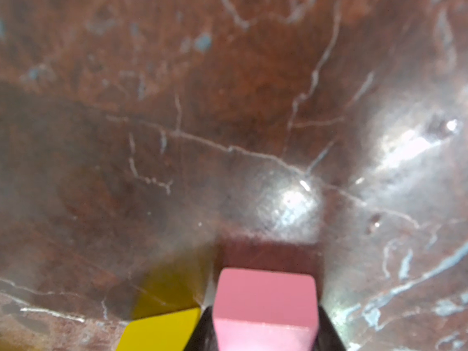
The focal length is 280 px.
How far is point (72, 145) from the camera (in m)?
0.066
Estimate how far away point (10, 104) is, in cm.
6.1
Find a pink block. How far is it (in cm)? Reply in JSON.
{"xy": [267, 304], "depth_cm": 7.8}
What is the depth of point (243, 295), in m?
0.080
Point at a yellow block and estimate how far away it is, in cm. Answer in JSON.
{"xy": [154, 340], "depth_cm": 10.2}
